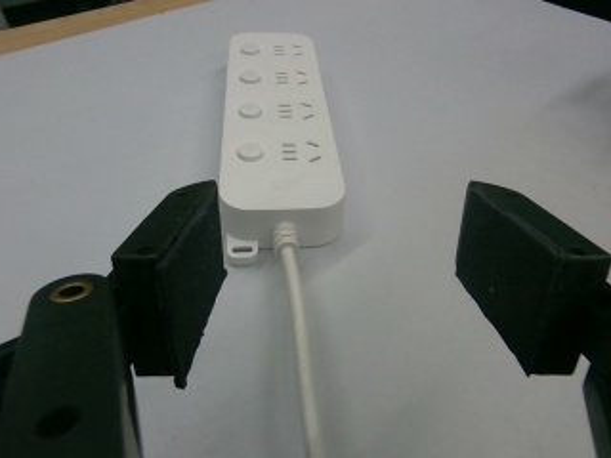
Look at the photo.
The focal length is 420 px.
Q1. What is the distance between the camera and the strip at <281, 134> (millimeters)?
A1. Estimated at 253 mm.

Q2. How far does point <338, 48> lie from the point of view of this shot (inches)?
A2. It's roughly 15.7 in from the lens.

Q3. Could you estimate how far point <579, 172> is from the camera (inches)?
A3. About 11.3 in from the camera.

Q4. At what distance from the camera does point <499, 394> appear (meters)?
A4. It's roughly 0.182 m from the lens.

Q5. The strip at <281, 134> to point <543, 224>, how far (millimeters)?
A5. I get 189 mm.

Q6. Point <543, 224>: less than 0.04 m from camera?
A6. no

